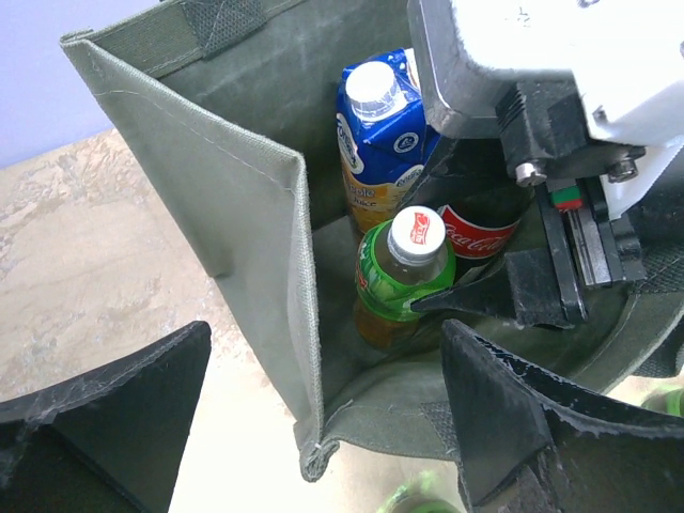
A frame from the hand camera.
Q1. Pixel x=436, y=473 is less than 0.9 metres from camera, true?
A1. yep

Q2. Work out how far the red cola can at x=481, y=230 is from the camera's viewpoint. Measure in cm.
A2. ~26.9 centimetres

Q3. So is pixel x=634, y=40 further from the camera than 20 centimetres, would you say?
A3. nope

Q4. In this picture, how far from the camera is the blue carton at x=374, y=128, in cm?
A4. ~23.9 centimetres

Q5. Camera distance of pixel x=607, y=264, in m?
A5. ~0.126 metres

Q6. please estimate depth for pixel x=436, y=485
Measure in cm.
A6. ~37.3 centimetres

